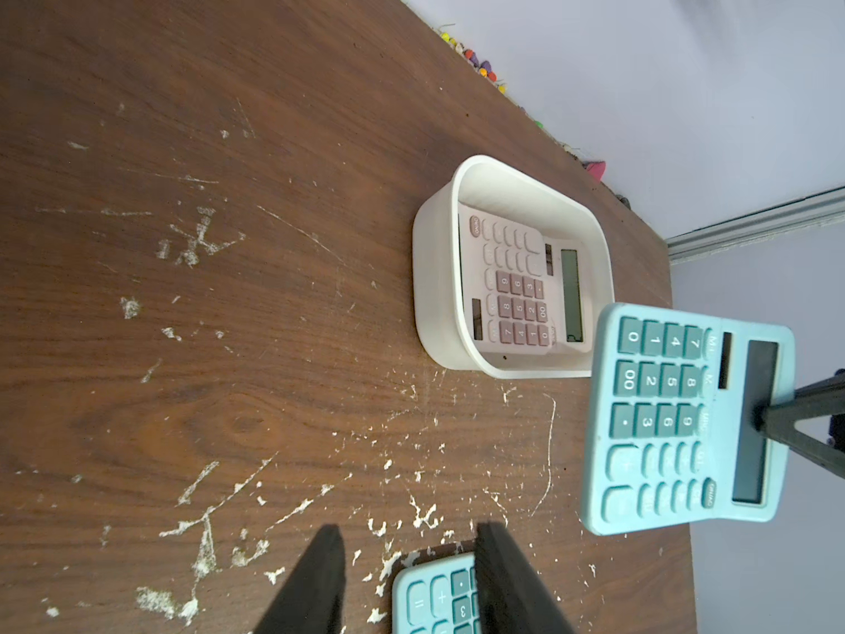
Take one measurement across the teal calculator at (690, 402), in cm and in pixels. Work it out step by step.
Actual span ≈ 11.6 cm
Edge pixels: (680, 523), (698, 314)
Apparent span = √((698 - 680)² + (523 - 314)²) = 210 px
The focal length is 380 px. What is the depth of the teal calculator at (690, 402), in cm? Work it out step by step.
Depth = focal length × actual span / apparent span = 380 × 11.6 / 210 = 21.0 cm
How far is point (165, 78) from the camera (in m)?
0.220
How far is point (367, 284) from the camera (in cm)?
29.0
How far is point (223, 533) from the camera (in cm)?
21.0
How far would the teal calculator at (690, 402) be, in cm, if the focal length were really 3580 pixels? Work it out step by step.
Depth = focal length × actual span / apparent span = 3580 × 11.6 / 210 = 197.8 cm
